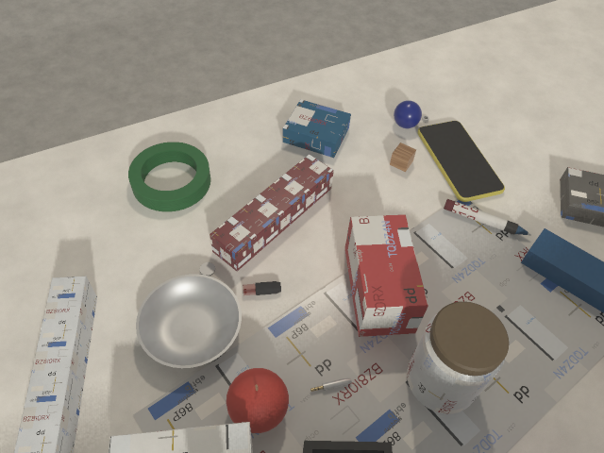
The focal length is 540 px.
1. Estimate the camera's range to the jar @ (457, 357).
roughly 49.4 cm
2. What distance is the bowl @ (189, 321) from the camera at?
roughly 62.8 cm
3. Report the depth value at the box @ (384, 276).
roughly 60.0 cm
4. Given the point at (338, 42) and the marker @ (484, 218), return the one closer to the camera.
the marker @ (484, 218)
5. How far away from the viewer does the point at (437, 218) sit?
roughly 74.0 cm
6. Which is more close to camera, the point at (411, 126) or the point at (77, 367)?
the point at (77, 367)
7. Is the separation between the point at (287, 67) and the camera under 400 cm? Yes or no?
yes
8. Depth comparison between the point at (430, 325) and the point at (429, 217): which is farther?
the point at (429, 217)
